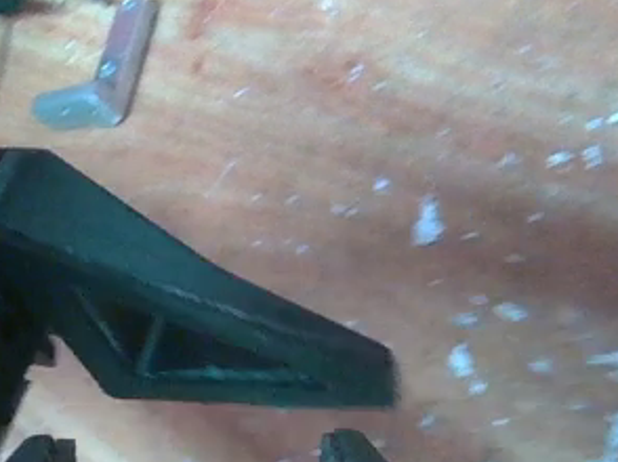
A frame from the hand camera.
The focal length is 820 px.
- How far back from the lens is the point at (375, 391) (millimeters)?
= 152
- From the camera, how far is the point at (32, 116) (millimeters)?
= 412
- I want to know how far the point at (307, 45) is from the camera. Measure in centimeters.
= 35.9
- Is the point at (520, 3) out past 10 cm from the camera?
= Yep
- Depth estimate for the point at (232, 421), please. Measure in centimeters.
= 29.9
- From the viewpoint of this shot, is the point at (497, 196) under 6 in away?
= Nope
